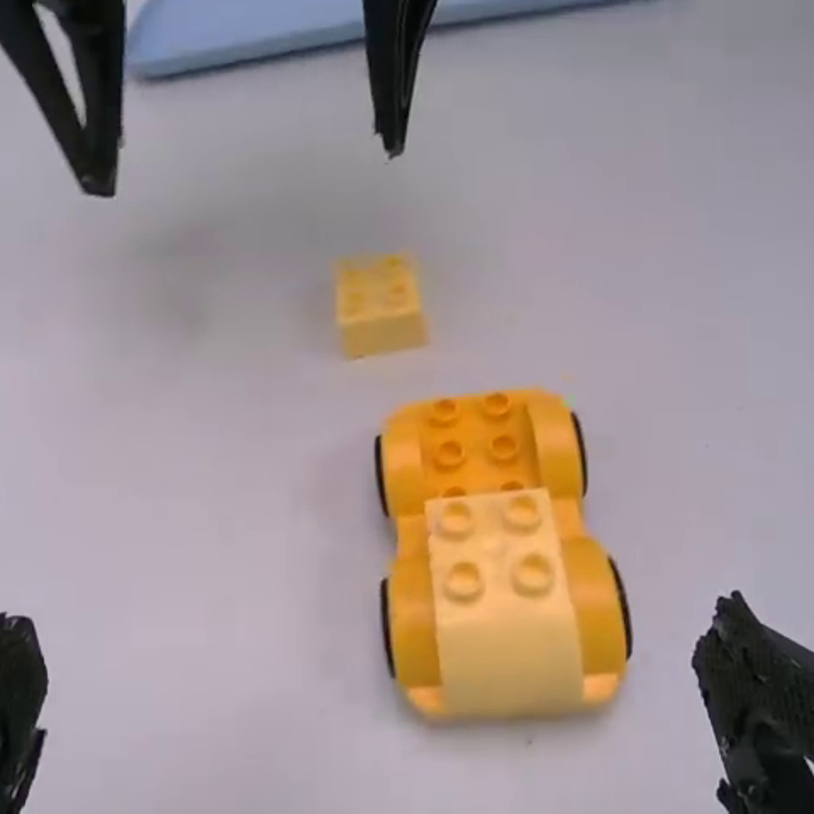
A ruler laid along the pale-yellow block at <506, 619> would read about 0.053 metres.
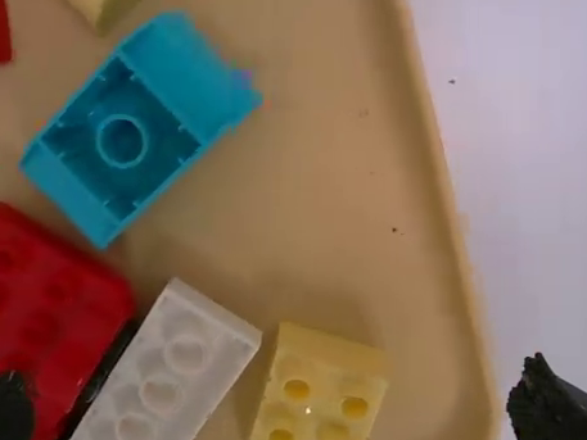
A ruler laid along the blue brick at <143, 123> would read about 0.058 metres.
